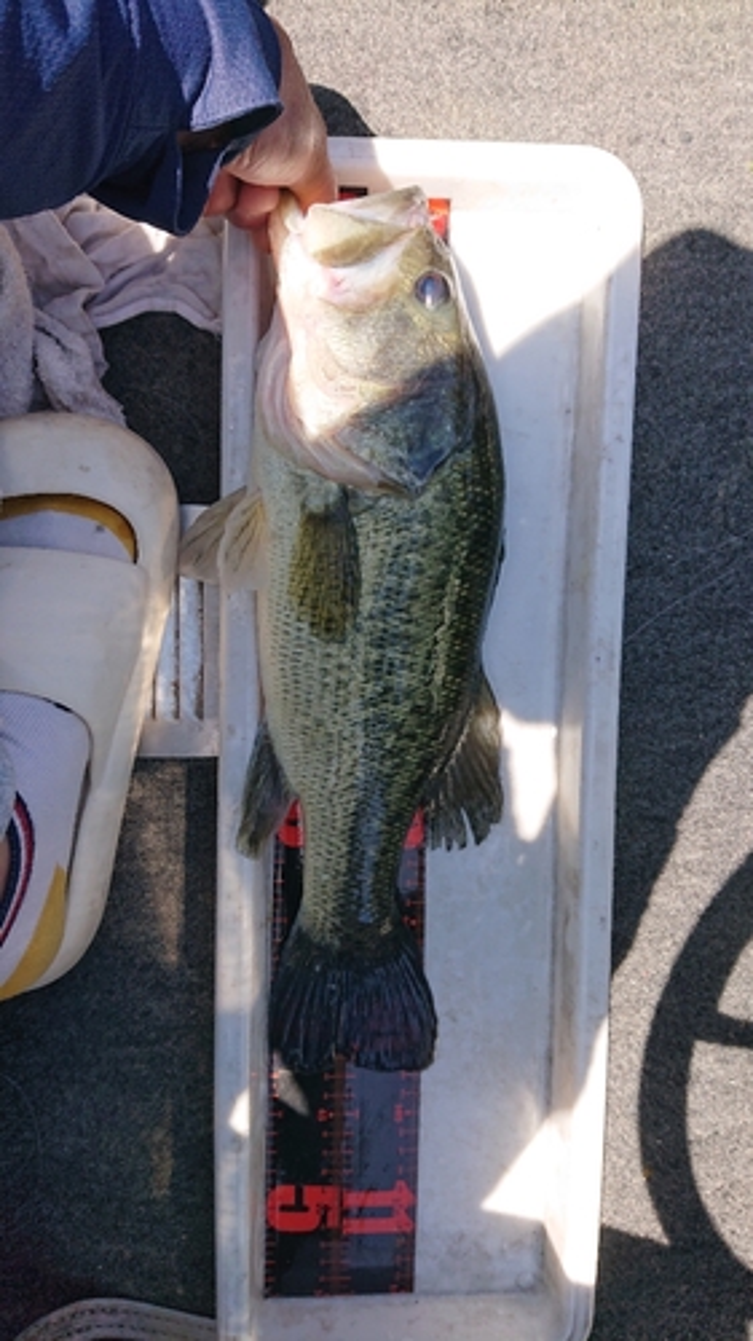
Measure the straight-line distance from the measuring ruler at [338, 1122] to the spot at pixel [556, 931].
about 143 mm
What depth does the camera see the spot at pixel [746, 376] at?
about 755 mm
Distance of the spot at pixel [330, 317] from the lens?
about 582 mm
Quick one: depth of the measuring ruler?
about 716 mm
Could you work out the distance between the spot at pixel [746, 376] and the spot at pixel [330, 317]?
about 273 mm
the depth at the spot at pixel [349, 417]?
about 579 mm
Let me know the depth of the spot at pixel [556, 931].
about 729 mm
